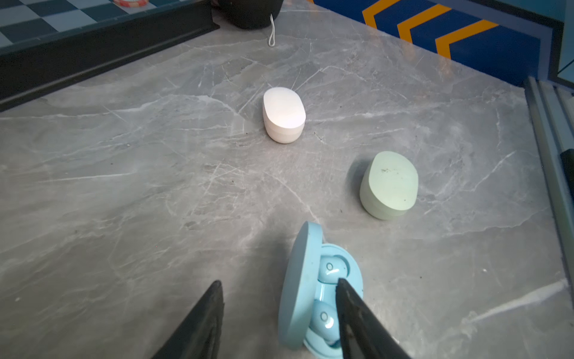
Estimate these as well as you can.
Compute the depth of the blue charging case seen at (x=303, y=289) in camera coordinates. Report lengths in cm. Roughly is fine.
Close to 9 cm.

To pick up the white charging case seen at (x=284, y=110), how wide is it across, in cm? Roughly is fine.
Somewhere near 4 cm.

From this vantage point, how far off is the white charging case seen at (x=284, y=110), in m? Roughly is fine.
Close to 0.20 m.

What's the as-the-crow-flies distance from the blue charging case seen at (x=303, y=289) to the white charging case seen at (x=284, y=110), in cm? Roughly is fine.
Estimated: 15 cm.

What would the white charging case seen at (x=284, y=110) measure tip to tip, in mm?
around 58 mm

